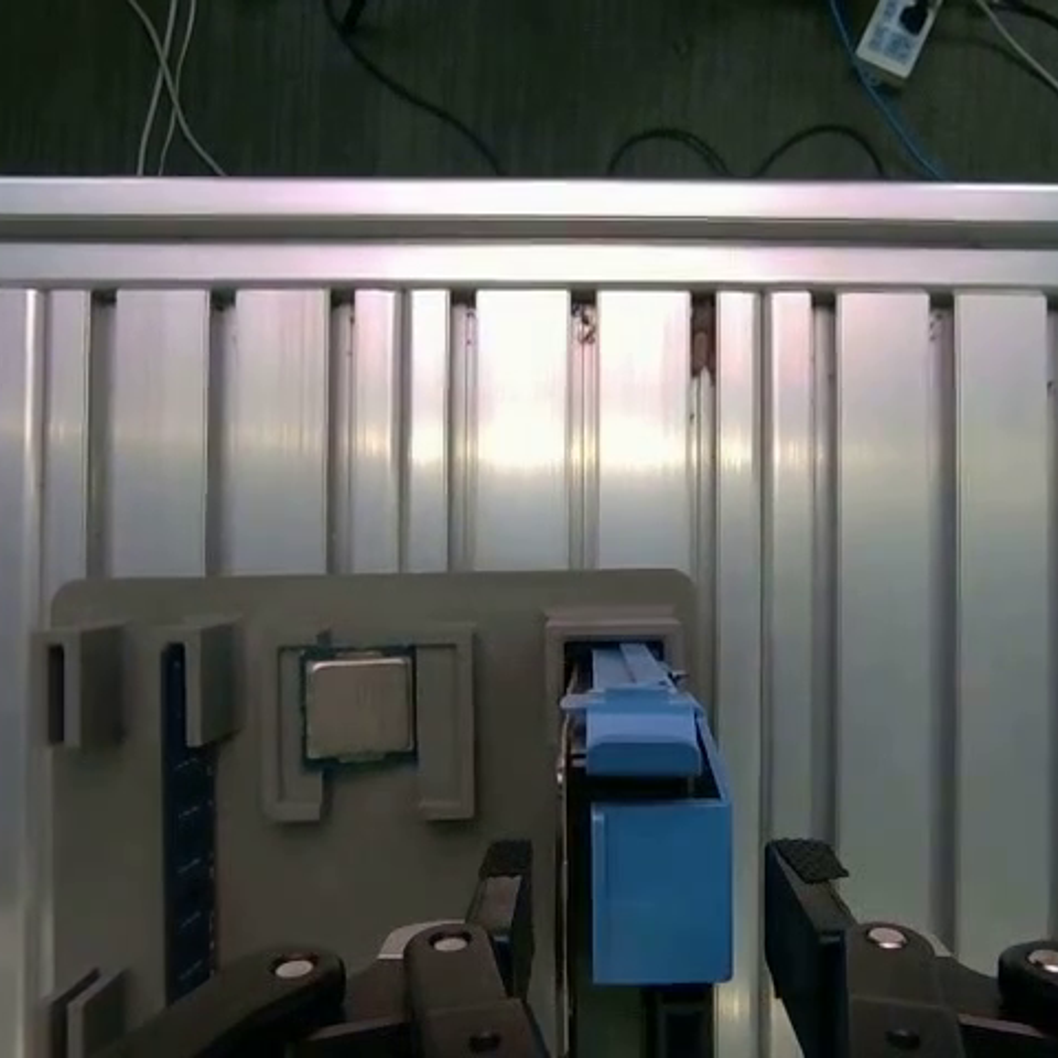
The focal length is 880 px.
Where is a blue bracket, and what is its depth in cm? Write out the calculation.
Position in the image: (662, 847)
Opposite edges: (591, 821), (731, 806)
Size in the image = √((731 − 591)² + (821 − 806)²) = 141 px
True size ≈ 2.1 cm
Distance = focal length × true size / size in the image = 880 × 2.1 / 141 = 13.1 cm
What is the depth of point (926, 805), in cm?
28.9
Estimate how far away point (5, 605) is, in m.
0.287
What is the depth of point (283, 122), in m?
1.137
